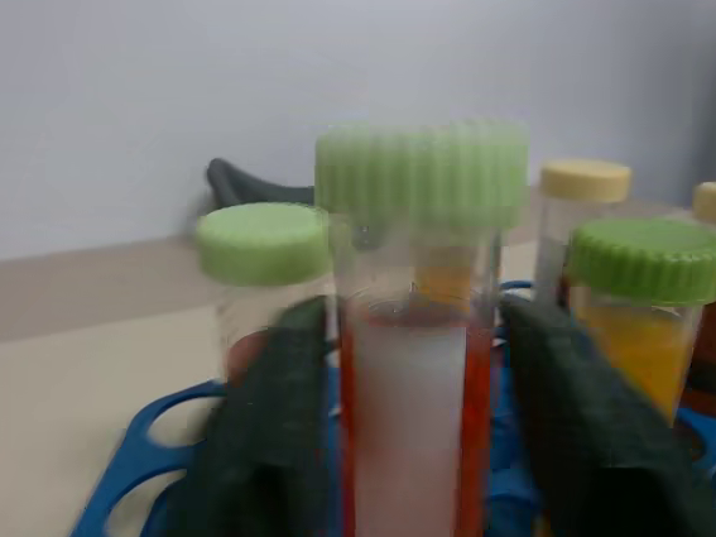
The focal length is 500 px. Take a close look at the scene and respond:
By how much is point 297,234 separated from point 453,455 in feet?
0.22

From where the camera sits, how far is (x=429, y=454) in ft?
0.30

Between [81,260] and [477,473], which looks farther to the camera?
[81,260]

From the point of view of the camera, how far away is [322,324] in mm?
99

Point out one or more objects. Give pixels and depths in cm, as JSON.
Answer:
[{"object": "tube", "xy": [413, 406], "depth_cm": 8.9}]

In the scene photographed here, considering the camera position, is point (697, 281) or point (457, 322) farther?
point (697, 281)

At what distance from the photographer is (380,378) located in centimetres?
9.0

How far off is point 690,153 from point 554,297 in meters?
0.86

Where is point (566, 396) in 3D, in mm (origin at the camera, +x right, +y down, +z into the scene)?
(30, 18, 70)

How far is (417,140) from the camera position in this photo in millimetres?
68

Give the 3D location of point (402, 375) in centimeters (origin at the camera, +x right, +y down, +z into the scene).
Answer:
(0.8, 1.9, 8.8)

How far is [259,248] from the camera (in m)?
0.12

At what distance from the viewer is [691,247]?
110 mm

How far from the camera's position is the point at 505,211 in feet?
0.26

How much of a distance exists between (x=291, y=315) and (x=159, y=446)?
8.7 centimetres

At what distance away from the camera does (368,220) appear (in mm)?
77

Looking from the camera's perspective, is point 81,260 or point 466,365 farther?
point 81,260
